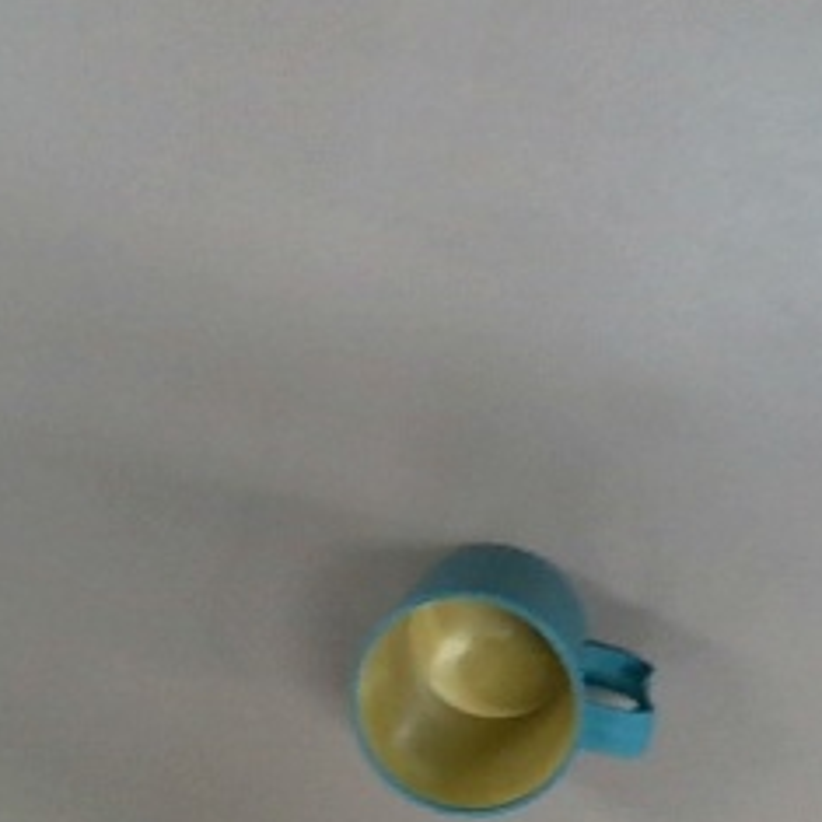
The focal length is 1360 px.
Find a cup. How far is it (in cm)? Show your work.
Pixel: (484, 680)
Opposite edges: (406, 793), (582, 617)
Apparent size = sqrt((582 - 406)**2 + (793 - 617)**2) = 249 px
Actual size ~ 9.4 cm
Distance from the camera = focal length * actual size / apparent size = 1360 * 9.4 / 249 = 51.3 cm
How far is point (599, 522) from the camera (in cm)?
55.3
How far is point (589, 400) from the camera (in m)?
0.545
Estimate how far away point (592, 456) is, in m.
0.549
